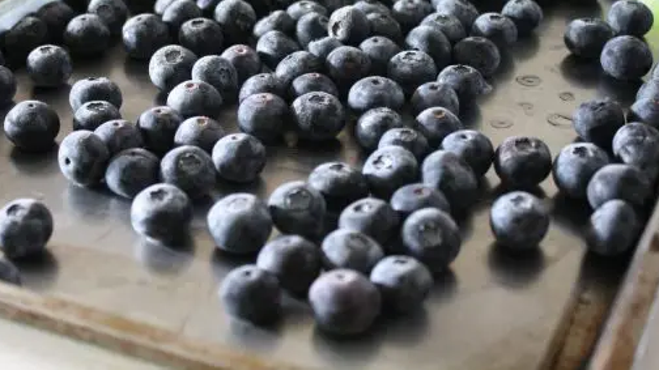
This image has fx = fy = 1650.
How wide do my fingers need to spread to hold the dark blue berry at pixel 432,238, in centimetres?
The real-world width of the dark blue berry at pixel 432,238 is close to 1.5 cm.

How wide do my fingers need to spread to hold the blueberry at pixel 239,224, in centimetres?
The real-world width of the blueberry at pixel 239,224 is close to 1.6 cm.

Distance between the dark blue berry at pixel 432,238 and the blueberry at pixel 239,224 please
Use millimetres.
The Euclidean distance from the dark blue berry at pixel 432,238 to the blueberry at pixel 239,224 measures 46 mm.

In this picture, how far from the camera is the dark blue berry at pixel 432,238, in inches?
The range from the camera to the dark blue berry at pixel 432,238 is 15.5 in.

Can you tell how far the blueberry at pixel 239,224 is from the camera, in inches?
The blueberry at pixel 239,224 lies at roughly 15.7 in from the camera.

